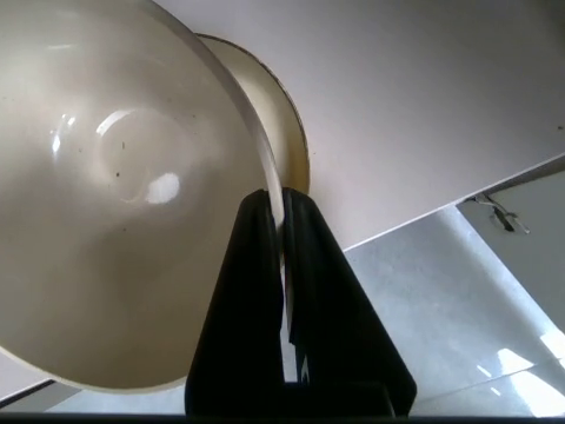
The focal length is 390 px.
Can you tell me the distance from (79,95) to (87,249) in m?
0.076

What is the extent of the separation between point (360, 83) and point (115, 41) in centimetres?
12.3

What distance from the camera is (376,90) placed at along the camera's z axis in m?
0.208

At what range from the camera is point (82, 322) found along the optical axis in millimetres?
177

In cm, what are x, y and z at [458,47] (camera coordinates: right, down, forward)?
(8.7, -8.2, 20.0)

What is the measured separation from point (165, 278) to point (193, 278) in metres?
0.017

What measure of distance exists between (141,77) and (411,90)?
13.3 centimetres

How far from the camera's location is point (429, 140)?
200 millimetres

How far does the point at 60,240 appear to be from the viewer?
0.188 m

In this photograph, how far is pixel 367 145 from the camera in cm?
20.7

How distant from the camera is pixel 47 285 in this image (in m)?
0.180

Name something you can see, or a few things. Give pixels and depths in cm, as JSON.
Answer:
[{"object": "cream bowl", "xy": [74, 187], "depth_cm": 19.2}]

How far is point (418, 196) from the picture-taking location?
0.655ft

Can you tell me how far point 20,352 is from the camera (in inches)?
6.25

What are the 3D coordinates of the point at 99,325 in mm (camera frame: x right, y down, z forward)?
(-87, 54, 178)
